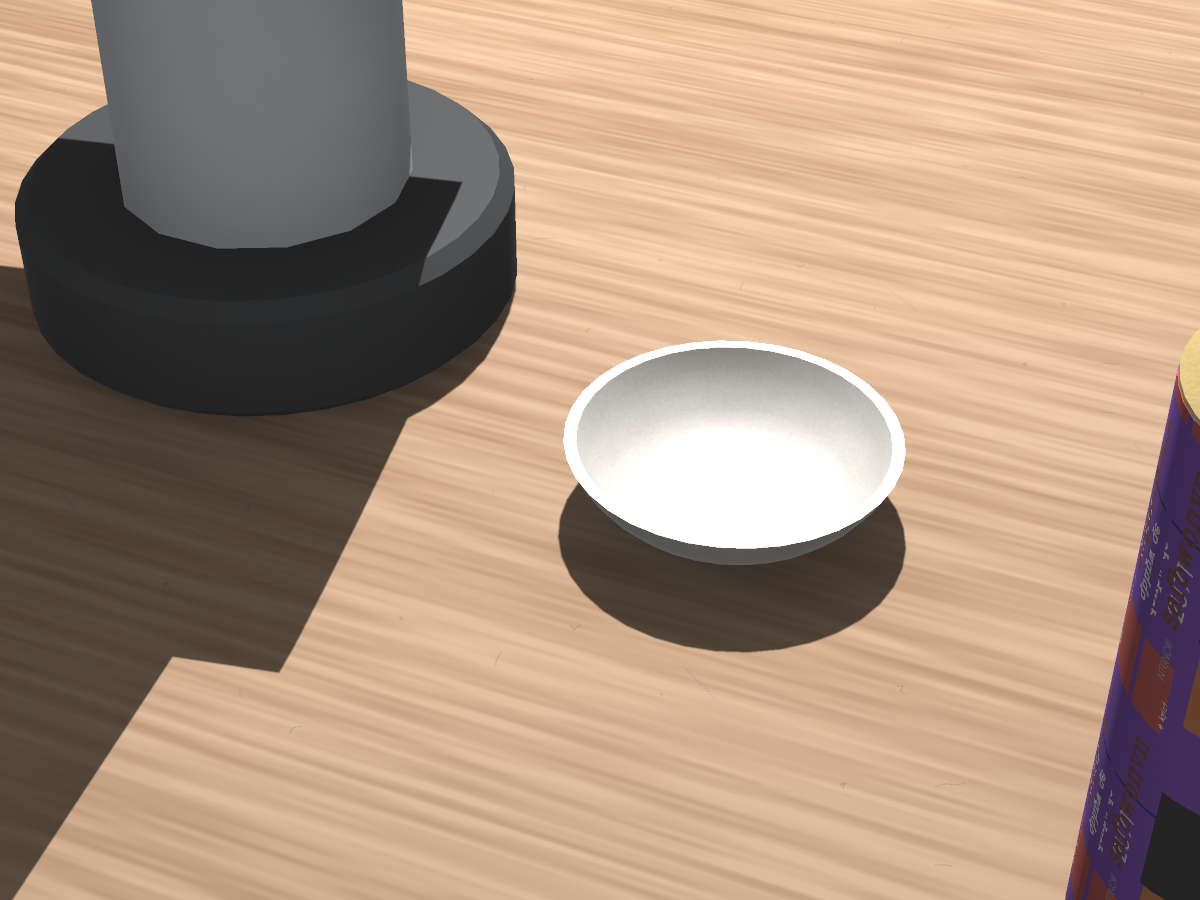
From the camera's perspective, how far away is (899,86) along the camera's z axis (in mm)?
663

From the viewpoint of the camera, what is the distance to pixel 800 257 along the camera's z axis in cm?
58.2

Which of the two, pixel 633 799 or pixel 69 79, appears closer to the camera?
pixel 633 799

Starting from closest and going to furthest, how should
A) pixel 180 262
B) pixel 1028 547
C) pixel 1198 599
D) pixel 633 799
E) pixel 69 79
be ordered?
pixel 1198 599
pixel 633 799
pixel 1028 547
pixel 180 262
pixel 69 79

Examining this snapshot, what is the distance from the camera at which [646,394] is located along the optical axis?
507mm

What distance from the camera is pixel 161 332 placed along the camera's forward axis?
1.656 feet

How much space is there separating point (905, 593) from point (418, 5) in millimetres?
331

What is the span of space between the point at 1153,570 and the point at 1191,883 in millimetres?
58

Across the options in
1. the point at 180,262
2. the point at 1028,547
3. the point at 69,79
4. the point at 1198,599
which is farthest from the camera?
the point at 69,79

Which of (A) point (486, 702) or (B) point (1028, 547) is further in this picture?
(B) point (1028, 547)

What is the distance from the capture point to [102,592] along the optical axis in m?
0.469

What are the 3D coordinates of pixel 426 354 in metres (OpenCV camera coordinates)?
(-0.044, -0.024, 0.527)

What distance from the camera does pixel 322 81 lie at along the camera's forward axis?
19.63 inches

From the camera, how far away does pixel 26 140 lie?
634 millimetres

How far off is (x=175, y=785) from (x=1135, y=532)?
0.229 meters

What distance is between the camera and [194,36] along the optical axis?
19.05 inches

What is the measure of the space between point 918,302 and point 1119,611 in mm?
129

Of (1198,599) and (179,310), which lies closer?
(1198,599)

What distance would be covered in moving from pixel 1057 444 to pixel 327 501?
0.595 ft

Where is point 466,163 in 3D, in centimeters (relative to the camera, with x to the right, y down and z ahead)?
(-3.6, -7.7, 55.4)

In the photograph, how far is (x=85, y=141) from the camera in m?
0.563

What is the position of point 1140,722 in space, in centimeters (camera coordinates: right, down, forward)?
(8.9, 4.5, 34.0)

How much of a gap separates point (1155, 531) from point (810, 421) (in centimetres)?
18.4
